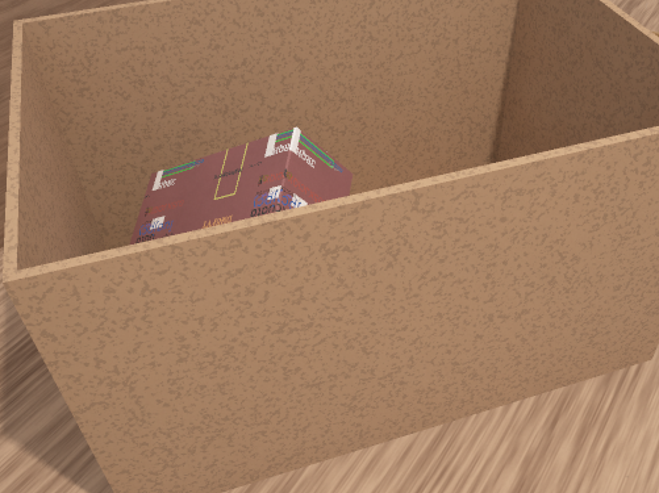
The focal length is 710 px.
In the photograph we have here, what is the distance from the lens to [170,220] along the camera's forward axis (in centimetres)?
37.1

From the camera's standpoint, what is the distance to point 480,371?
362 mm

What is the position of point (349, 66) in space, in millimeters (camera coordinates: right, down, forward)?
(13, -113, 450)

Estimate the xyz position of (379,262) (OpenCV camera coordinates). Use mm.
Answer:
(20, 6, 286)

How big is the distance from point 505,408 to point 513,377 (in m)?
0.024

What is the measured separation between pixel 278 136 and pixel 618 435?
23.8 cm

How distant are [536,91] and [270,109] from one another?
0.172 m

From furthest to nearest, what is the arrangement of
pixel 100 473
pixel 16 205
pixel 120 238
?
pixel 120 238, pixel 100 473, pixel 16 205

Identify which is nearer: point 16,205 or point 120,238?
point 16,205

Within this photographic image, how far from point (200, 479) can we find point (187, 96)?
22.0 cm

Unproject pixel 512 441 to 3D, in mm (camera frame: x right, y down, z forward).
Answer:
(98, 104, 376)

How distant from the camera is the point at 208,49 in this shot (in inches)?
16.41

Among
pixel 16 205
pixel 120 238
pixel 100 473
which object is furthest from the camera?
pixel 120 238

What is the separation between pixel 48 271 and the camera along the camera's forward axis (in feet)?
0.797

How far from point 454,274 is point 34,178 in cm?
18.4

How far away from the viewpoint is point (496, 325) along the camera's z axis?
13.35 inches

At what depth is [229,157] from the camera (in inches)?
14.26

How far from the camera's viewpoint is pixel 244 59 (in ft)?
1.402

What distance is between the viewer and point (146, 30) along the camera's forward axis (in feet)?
1.312

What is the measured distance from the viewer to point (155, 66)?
41.5 centimetres

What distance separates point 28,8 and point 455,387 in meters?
0.448
